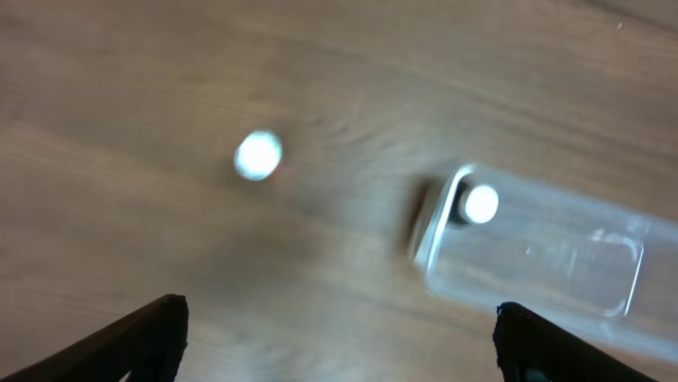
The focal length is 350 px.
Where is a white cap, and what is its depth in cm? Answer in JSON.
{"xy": [257, 155], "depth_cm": 28.4}
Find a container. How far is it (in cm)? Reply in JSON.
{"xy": [570, 255], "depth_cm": 44.5}
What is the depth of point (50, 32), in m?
0.40
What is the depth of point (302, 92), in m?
0.42
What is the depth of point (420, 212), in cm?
43.2
